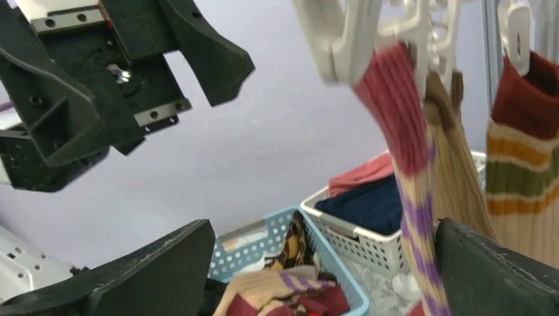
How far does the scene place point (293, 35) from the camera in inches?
28.37

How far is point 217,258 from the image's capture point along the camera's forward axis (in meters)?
0.672

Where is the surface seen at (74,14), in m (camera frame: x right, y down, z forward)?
(-0.139, -0.099, 0.290)

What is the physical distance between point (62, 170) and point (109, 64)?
5.14 inches

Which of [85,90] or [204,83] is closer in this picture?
[85,90]

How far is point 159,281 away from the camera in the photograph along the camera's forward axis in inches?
4.14

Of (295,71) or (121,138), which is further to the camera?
(295,71)

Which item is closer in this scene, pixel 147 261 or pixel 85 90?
pixel 147 261

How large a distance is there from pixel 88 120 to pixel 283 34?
548 mm

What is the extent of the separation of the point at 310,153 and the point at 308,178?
56mm

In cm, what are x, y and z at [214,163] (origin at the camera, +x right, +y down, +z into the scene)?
(-12.6, 1.2, 79.6)

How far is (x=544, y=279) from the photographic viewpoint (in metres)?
0.077

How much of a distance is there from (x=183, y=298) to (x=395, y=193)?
1.930ft

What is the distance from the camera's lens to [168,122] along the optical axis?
31.5 cm

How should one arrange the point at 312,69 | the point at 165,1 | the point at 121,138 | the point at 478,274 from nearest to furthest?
1. the point at 478,274
2. the point at 121,138
3. the point at 165,1
4. the point at 312,69

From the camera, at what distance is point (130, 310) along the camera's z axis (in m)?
0.090

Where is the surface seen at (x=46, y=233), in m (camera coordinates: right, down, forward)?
(-0.460, 0.151, 0.827)

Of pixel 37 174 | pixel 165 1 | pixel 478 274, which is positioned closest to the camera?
pixel 478 274

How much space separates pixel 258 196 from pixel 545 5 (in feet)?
1.995

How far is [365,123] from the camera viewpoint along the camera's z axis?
30.90 inches

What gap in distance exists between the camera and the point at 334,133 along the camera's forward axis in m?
0.788

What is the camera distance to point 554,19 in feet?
1.112

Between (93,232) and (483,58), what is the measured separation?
862mm
